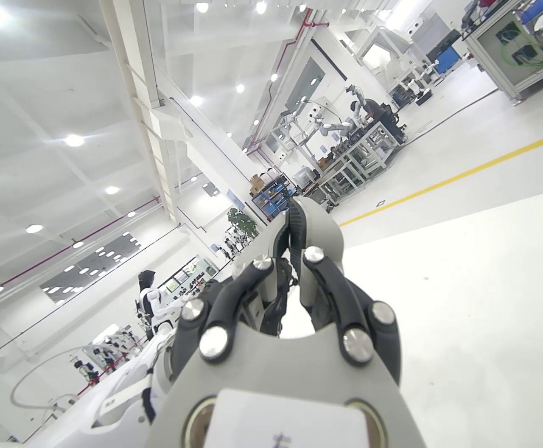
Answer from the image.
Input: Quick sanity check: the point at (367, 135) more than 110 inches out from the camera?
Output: yep
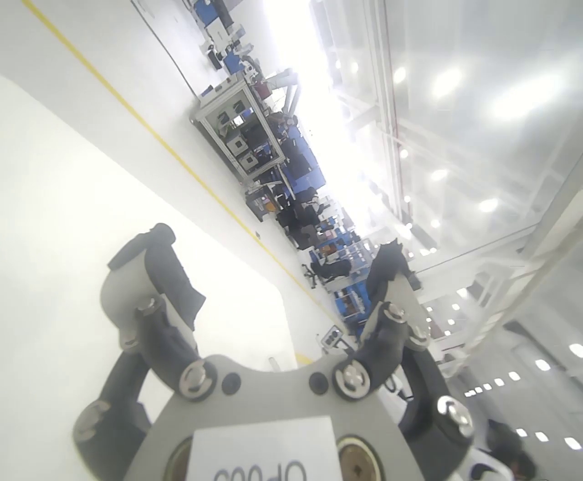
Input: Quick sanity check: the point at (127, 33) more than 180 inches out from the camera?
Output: nope
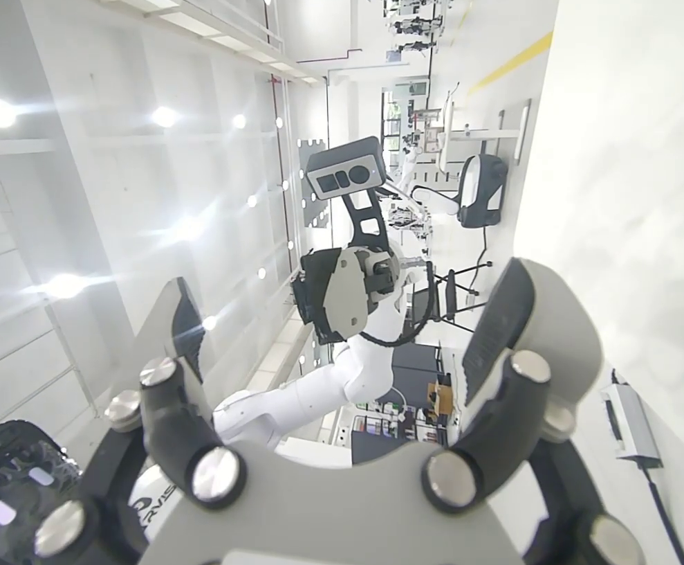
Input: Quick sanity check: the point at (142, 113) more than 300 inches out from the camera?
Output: nope
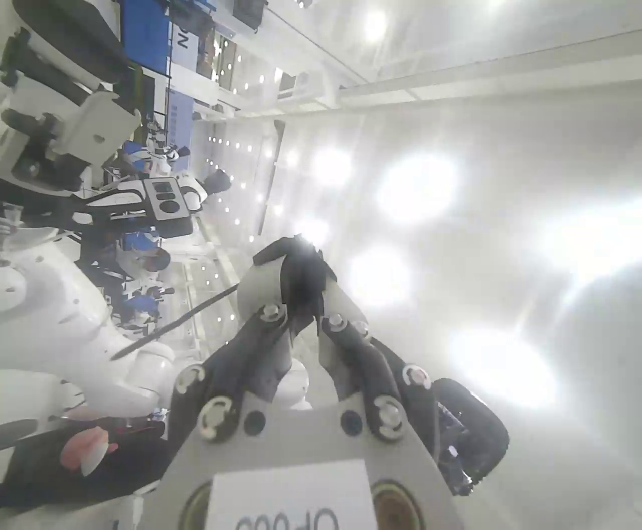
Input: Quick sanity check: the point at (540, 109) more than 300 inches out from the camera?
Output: nope
